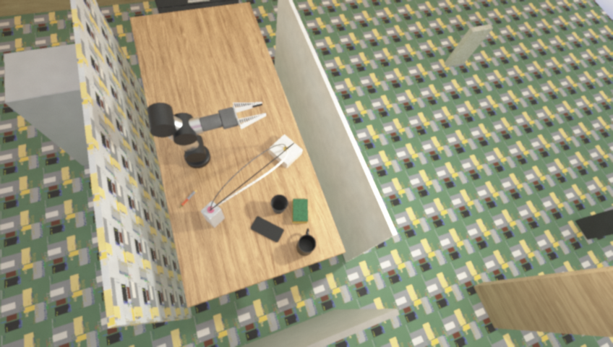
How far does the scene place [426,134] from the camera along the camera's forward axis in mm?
2659

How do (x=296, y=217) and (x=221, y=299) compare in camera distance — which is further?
(x=221, y=299)

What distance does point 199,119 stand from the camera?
1.250 m

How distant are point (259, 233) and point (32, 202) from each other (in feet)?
5.511

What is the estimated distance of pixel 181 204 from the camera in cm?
142.8

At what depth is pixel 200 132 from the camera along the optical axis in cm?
126.6

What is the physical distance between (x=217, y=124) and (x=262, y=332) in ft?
4.383

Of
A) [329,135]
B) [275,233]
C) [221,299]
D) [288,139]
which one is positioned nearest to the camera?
[275,233]

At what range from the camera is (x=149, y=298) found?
4.116 ft

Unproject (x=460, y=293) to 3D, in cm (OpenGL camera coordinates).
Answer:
(105.3, -82.0, -217.3)

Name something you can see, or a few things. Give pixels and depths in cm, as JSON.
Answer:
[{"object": "phone", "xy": [267, 229], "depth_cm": 143.6}, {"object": "sponge", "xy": [300, 211], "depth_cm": 145.6}, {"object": "cup", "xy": [279, 203], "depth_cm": 149.6}, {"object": "mug", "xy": [306, 243], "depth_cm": 143.7}]

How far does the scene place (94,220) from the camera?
2.055m

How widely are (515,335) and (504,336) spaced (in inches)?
3.19

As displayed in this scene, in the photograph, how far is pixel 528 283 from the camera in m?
1.750

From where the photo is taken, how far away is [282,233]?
143.8cm

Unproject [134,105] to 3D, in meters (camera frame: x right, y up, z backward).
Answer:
(-1.043, 0.411, -1.926)

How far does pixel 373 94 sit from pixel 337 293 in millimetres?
1665
